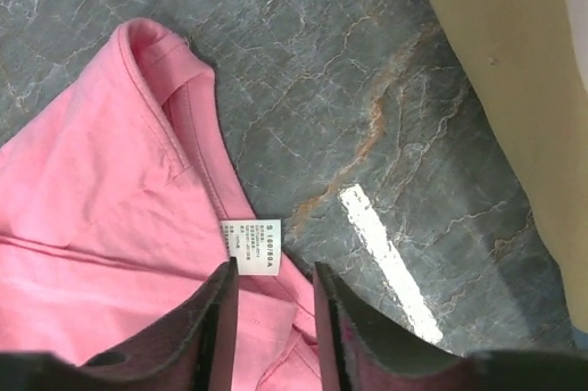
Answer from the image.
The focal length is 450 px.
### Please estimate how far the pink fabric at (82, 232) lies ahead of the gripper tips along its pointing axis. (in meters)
approximately 0.065 meters

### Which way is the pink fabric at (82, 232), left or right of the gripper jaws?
left

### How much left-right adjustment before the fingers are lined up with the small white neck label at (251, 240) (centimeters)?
left: 1.3 centimeters

